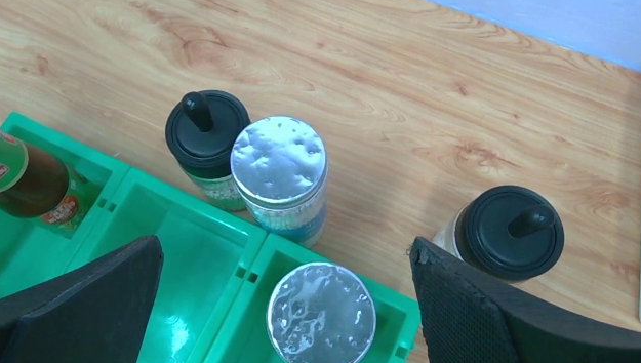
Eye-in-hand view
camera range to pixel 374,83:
447 millimeters.
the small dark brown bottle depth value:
270 millimeters.
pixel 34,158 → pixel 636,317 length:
474 millimeters.
